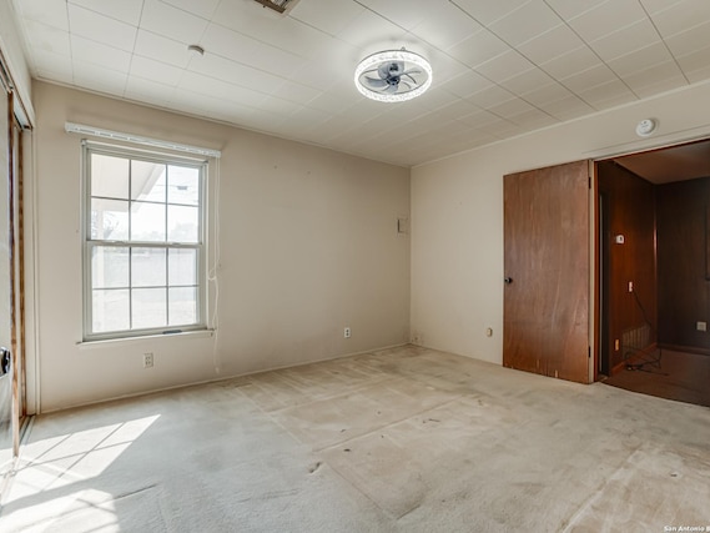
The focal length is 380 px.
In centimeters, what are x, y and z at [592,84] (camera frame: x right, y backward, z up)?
(195, -300, 149)

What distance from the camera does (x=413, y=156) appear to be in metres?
5.05

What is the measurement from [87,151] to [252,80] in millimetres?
1576

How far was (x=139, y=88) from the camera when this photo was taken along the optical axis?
3.22 meters

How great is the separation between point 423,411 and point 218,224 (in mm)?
2673

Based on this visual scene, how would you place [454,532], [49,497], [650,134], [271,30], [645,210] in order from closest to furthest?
[454,532], [49,497], [271,30], [650,134], [645,210]

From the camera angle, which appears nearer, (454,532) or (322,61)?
(454,532)

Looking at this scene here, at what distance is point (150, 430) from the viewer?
2.79 meters

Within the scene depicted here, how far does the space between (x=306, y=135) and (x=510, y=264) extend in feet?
9.05

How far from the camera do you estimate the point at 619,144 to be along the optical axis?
3414 millimetres

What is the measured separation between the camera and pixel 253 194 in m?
4.15

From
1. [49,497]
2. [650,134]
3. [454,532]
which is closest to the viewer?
[454,532]

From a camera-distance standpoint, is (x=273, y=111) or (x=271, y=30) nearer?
(x=271, y=30)

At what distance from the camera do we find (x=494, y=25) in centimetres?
228

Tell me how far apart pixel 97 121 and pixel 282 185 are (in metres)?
1.74

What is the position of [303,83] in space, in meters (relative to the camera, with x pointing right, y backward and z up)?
(-0.41, -3.08, 1.49)

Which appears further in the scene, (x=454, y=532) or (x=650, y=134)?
(x=650, y=134)

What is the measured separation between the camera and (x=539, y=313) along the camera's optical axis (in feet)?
13.1

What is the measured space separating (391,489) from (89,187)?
338cm

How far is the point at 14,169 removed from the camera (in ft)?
9.10

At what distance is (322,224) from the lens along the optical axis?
469 cm

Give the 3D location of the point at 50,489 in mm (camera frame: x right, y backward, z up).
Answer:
(-1628, -2099, -1199)

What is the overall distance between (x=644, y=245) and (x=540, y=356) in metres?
2.63
